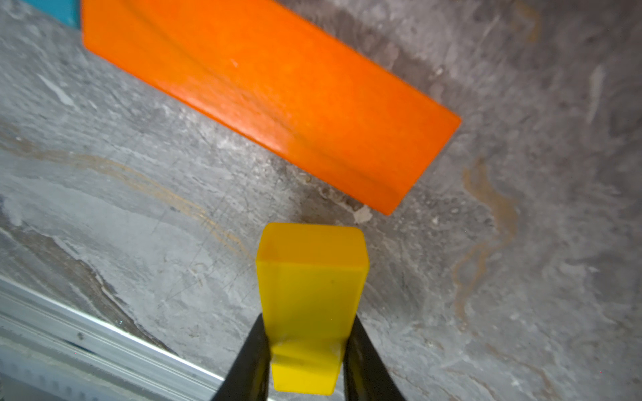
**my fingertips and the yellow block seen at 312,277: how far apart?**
I'd put it at 0.044 m.

